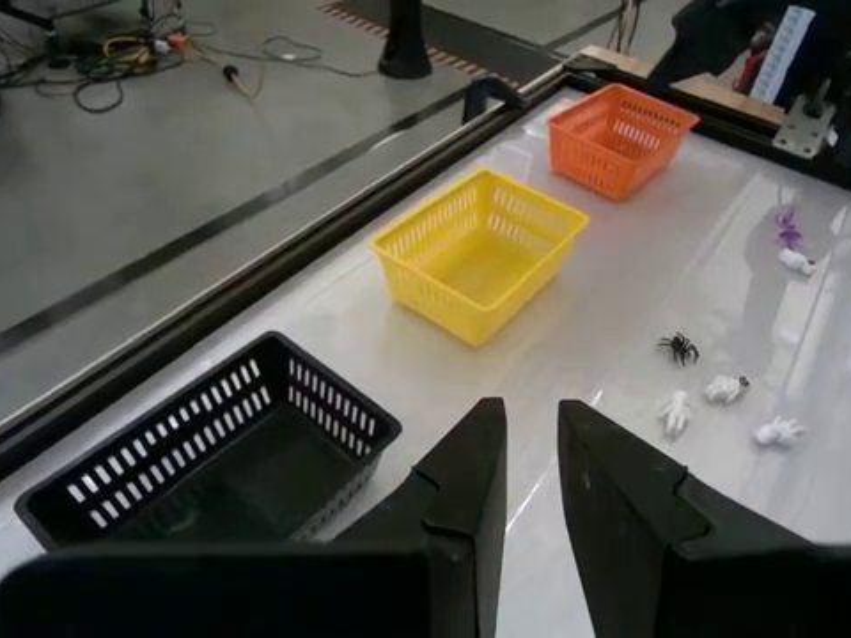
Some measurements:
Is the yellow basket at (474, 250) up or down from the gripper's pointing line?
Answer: down
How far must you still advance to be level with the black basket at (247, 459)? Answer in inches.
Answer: 8.1 in
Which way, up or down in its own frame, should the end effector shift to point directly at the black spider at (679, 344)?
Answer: down
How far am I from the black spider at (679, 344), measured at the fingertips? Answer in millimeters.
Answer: 384 mm
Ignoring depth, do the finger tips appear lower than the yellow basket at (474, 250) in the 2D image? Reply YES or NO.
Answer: YES
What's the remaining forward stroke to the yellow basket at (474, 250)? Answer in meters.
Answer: 0.414 m
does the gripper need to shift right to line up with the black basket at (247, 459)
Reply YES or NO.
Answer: NO
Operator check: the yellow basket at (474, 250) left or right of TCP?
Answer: left
